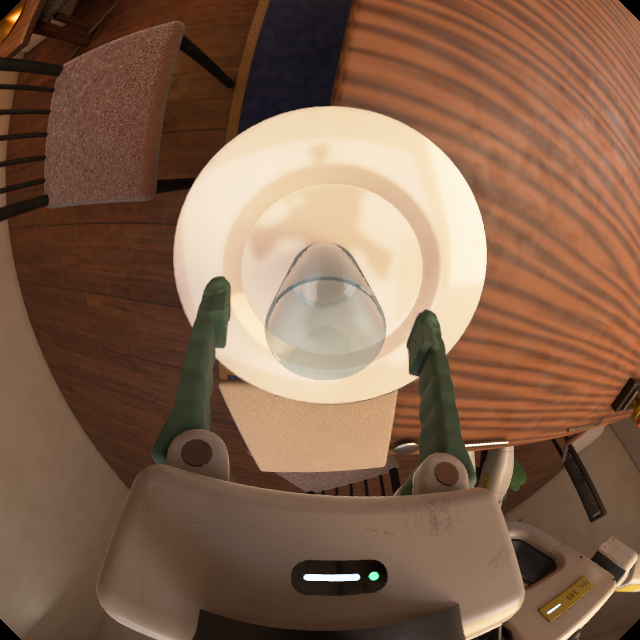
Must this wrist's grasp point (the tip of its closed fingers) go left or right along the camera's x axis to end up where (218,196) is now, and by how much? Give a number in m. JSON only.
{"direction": "left", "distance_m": 0.086}

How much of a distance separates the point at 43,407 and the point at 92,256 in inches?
66.81

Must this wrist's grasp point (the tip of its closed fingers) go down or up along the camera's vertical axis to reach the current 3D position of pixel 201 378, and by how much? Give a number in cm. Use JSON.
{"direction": "down", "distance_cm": 2.7}

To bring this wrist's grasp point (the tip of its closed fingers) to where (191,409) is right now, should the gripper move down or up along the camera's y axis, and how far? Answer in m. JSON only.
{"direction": "down", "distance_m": 0.035}

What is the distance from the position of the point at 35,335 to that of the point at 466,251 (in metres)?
2.654

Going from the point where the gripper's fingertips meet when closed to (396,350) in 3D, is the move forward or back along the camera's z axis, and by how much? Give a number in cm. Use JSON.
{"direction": "forward", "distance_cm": 9.0}

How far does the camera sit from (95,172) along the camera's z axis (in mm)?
395

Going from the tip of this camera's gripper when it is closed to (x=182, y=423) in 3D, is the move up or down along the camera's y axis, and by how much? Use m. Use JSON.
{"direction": "down", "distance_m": 0.038}

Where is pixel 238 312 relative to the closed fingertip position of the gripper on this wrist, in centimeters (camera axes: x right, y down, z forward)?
(-8.2, -0.3, 7.2)

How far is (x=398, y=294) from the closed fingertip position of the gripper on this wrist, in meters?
0.102

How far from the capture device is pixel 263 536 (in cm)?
3.9

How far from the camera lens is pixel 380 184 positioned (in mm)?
191

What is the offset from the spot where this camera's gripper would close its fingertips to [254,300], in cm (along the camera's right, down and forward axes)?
(-6.6, -1.4, 7.3)

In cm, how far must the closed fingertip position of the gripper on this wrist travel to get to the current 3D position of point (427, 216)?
12.3

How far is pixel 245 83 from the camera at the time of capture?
25.39 inches

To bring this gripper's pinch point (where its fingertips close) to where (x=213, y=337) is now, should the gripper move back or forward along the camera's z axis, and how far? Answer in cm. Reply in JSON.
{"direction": "back", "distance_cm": 5.5}

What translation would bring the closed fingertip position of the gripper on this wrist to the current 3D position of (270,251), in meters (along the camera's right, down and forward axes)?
(-0.046, -0.056, 0.049)

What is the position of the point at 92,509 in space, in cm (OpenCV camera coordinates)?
(-267.2, 222.6, 167.3)

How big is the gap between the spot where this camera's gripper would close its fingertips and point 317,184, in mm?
108

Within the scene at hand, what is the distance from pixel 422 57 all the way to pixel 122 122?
1.975ft
